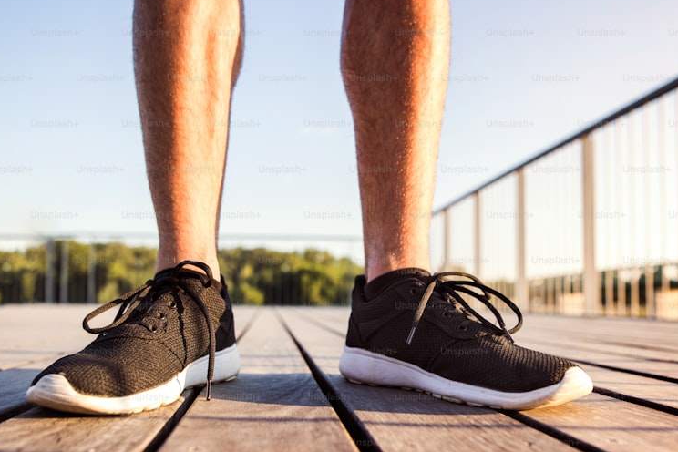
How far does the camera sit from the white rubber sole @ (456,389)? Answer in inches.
24.8

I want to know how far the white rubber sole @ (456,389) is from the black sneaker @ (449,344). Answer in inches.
2.1

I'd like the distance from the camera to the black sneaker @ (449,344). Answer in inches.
25.9

